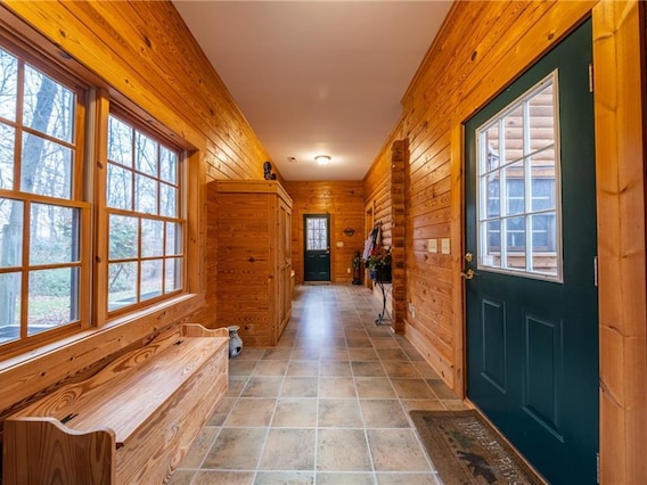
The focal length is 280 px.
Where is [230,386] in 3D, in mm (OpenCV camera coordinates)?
(-736, 1139, 2185)

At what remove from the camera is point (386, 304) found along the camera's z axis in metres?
4.59

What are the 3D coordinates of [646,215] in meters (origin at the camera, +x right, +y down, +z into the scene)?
(1.04, -0.09, 0.93)

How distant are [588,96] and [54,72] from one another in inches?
88.1

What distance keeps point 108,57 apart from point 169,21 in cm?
87

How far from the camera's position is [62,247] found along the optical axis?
125 centimetres

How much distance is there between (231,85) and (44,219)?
2.51 meters

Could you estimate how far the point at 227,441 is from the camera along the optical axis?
5.20 feet

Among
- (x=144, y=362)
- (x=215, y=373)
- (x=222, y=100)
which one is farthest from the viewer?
(x=222, y=100)

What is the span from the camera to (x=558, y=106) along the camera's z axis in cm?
126

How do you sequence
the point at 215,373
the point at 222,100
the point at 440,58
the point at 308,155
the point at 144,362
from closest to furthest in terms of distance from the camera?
the point at 144,362 < the point at 215,373 < the point at 440,58 < the point at 222,100 < the point at 308,155

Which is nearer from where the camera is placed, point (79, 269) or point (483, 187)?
point (79, 269)

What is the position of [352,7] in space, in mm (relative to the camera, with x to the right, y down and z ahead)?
(212, -1734, 2061)

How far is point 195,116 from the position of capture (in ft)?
7.85

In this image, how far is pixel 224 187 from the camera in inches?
114

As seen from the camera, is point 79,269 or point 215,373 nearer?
point 79,269

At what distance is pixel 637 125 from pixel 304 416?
210 centimetres

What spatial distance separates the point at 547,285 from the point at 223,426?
1.94 m

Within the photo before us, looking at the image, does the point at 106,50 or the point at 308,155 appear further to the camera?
the point at 308,155

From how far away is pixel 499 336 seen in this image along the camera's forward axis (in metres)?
1.66

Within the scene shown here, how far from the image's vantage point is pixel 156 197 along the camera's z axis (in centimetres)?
200

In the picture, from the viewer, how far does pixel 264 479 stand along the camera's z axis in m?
1.33

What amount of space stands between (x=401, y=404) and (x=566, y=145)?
180 centimetres
